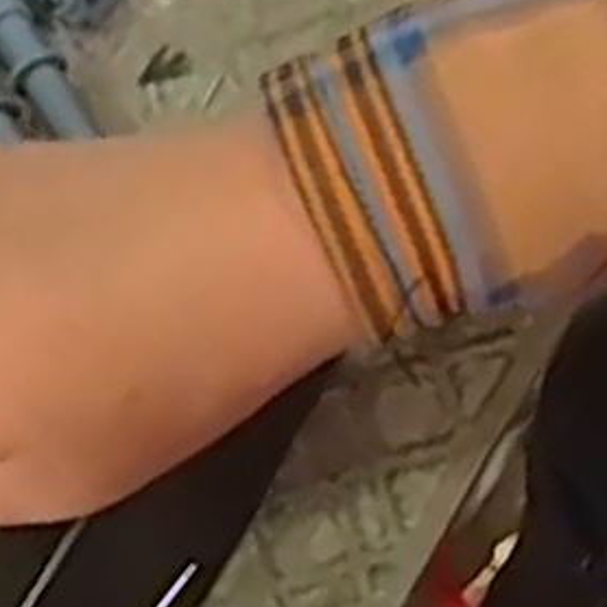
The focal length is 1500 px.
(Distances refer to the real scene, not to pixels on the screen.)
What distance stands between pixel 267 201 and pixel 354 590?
0.10m

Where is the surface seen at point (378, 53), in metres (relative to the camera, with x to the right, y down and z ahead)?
(0.014, -0.046, 0.275)

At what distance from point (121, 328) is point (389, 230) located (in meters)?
0.05

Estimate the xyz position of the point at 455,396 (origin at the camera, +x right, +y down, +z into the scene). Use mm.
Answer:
(35, 21, 348)

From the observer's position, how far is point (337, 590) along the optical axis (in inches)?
13.11

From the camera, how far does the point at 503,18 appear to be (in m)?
0.27

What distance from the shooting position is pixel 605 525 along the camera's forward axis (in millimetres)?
596

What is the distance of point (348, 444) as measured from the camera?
34.7cm

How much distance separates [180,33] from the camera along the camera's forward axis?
0.39 metres

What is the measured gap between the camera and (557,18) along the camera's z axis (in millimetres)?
267

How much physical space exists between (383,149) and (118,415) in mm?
69

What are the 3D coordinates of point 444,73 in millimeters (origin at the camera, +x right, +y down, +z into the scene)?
(25, -42, 268)

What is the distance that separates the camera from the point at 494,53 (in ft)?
0.88

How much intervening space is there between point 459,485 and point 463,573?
69.8 cm

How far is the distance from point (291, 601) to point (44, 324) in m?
0.10

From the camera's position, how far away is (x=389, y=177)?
0.26m

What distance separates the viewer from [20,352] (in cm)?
26.9
